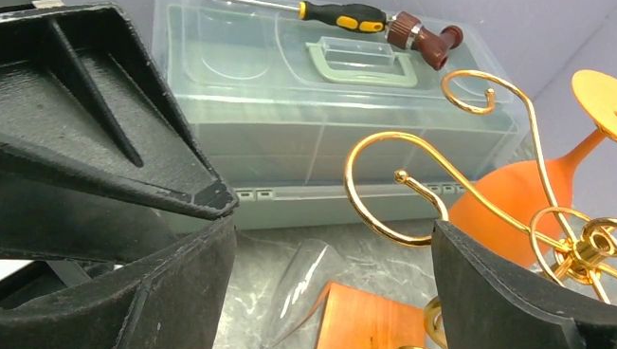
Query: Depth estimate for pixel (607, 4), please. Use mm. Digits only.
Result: 609
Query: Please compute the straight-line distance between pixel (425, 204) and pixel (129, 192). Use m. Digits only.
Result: 0.44
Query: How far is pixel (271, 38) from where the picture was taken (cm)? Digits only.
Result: 41
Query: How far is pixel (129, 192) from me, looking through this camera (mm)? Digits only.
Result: 133
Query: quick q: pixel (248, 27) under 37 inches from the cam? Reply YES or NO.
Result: YES
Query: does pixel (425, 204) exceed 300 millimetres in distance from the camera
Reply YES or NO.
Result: YES
